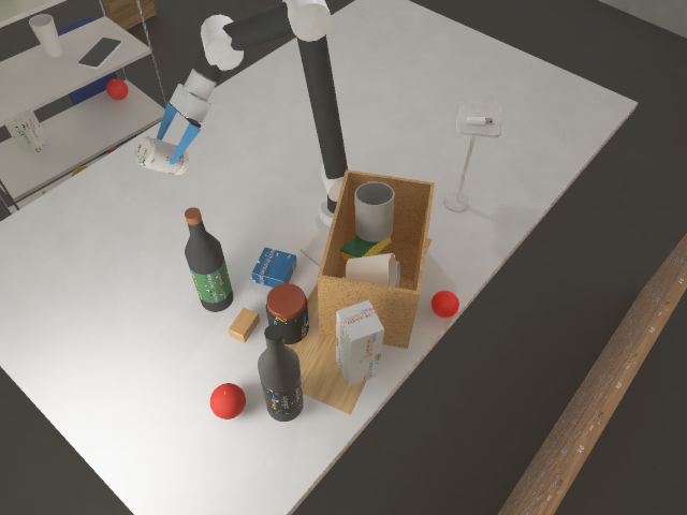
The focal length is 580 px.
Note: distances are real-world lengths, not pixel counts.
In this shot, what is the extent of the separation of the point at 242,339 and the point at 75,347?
0.364 metres

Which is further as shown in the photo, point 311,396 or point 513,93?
point 513,93

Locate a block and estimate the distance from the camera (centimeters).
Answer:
[244, 325], 126.3 centimeters

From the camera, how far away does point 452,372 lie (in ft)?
6.722

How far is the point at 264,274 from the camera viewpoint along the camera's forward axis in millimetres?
1338

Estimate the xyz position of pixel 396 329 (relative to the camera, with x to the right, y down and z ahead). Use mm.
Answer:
(112, 153, 1215)

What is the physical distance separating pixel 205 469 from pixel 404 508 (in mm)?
884

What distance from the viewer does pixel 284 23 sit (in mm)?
1027

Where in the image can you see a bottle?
(280, 377)

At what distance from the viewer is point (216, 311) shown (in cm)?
131.8

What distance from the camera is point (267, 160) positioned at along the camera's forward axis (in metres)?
1.618

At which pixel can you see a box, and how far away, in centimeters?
[274,267], 135.0 centimeters

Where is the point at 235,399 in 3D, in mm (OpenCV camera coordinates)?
(-212, 280, 1131)

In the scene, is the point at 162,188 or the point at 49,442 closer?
the point at 162,188

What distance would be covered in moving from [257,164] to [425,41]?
80.5 centimetres

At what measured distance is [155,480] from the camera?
1095mm

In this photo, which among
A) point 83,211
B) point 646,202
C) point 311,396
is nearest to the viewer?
point 311,396

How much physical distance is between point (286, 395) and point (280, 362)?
0.101 m

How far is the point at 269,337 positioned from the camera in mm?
943

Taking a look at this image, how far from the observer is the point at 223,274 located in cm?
123.7

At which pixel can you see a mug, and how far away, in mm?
(374, 217), 1194 mm
